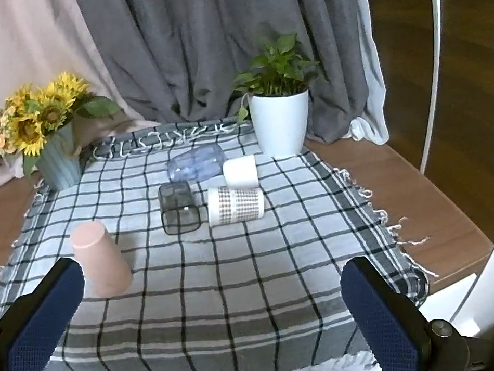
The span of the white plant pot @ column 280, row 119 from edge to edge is 12.1 cm.
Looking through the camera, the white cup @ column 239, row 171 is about 61.0 cm away.
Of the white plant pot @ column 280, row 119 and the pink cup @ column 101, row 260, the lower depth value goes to the pink cup.
